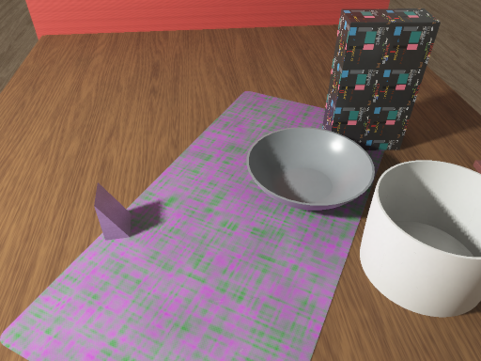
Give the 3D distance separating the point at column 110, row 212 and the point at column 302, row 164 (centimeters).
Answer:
27.6
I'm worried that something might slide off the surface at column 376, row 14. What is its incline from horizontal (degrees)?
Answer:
0
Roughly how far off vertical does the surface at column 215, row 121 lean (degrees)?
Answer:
88
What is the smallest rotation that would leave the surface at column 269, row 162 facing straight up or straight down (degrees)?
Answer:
42
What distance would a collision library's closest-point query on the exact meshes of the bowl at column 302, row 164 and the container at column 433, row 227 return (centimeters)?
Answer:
2.2
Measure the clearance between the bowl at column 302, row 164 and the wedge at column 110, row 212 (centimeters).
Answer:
15.9
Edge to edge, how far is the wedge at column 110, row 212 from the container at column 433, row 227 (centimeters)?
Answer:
27.0
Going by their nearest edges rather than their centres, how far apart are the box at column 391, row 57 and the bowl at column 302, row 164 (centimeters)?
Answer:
1.0
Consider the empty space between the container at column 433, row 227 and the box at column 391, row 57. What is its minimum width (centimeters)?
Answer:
14.6
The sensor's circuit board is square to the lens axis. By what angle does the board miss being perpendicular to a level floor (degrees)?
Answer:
40
